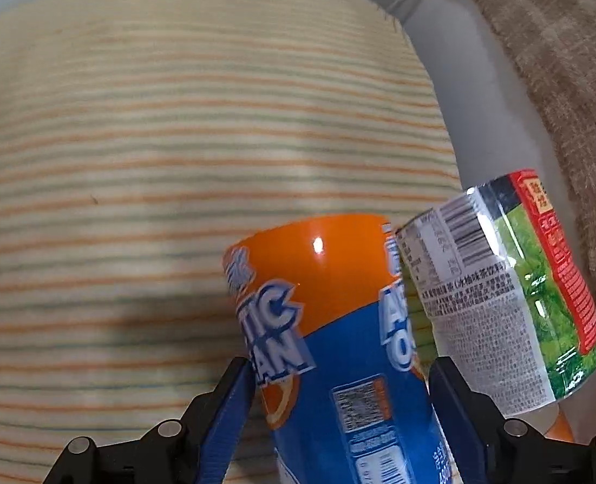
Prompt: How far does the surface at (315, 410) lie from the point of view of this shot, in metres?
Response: 0.086m or so.

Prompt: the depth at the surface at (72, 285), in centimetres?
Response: Estimated at 12.2cm.

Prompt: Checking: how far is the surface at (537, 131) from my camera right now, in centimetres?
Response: 16.6cm from the camera.

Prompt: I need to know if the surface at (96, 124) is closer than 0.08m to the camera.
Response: No

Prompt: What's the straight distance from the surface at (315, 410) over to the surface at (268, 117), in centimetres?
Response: It's about 14.4cm.

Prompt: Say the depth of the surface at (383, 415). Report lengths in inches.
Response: Approximately 3.3in.

